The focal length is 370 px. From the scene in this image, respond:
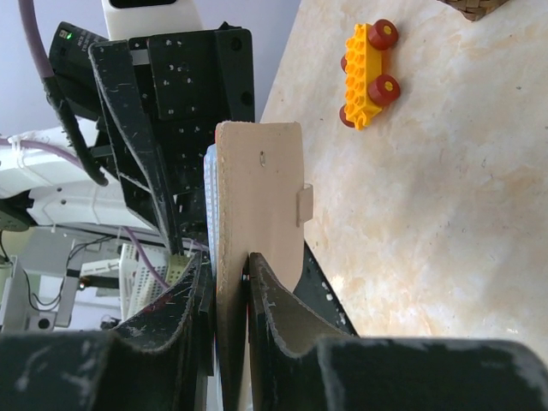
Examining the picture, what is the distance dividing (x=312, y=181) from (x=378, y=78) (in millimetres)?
168

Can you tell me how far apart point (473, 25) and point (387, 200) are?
0.488 feet

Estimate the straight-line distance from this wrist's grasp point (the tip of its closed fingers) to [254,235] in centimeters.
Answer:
1.3

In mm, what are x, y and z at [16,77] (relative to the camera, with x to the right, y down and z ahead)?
(-476, -237, 641)

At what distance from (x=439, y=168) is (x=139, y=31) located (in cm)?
23.2

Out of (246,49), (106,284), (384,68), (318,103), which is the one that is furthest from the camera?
(106,284)

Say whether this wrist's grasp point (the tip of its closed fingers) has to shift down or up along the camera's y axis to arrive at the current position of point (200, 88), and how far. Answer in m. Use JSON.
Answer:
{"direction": "up", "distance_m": 0.093}

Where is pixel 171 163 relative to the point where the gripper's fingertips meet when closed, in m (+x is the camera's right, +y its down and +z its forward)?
(-0.051, -0.049, 0.092)

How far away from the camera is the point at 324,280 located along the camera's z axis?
0.411 meters

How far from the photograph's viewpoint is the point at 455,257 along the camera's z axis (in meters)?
0.265

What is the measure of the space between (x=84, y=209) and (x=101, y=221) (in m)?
0.033

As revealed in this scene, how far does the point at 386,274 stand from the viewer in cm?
32.4

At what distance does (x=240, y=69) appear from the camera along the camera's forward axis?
0.712 feet

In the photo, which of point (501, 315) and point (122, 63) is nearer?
point (122, 63)

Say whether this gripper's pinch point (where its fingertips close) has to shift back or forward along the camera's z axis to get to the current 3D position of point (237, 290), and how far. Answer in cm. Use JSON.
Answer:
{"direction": "back", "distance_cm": 2.1}

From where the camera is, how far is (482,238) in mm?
248

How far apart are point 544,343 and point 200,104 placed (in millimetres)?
231

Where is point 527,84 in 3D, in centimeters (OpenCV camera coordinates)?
(15.6, -7.5, 24.2)

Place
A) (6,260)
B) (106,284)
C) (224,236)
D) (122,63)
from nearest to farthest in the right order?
1. (224,236)
2. (122,63)
3. (6,260)
4. (106,284)

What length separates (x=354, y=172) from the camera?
0.400m

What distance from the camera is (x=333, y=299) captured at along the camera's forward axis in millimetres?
388

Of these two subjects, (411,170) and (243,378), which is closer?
(243,378)

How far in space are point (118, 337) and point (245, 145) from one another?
4.52 inches

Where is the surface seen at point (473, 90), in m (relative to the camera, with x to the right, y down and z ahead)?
(0.142, -0.082, 0.277)

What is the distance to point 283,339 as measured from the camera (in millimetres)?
67

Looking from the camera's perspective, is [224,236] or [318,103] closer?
[224,236]

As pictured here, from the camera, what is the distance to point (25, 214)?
45.3cm
